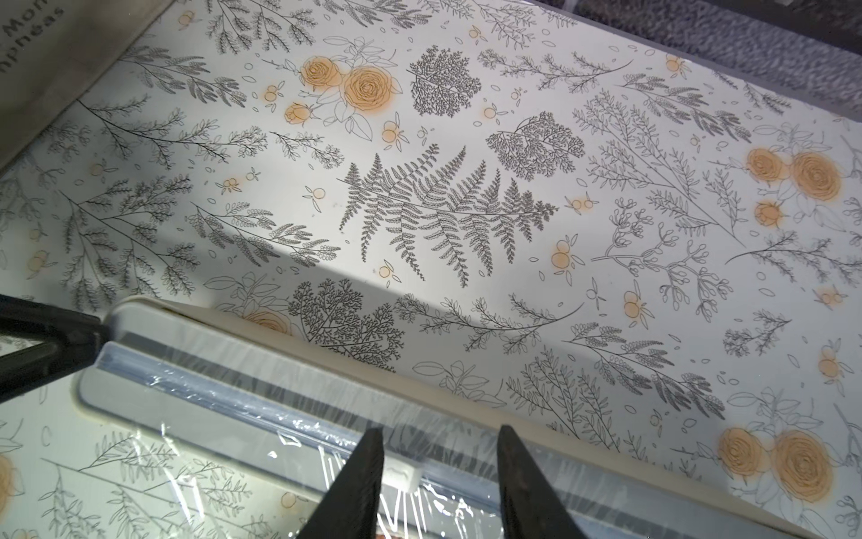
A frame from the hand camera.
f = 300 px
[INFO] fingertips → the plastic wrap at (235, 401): 10.2 cm
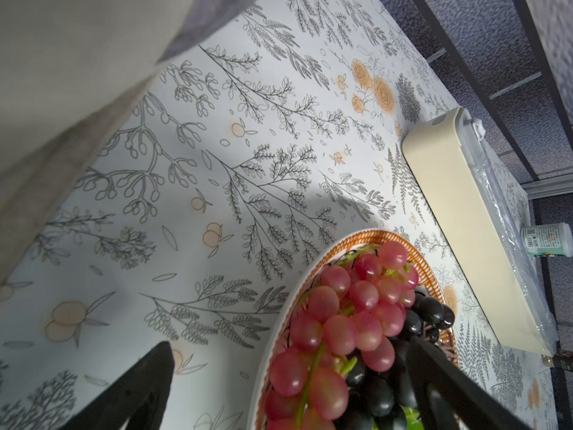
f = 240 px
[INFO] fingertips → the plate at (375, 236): 10.4 cm
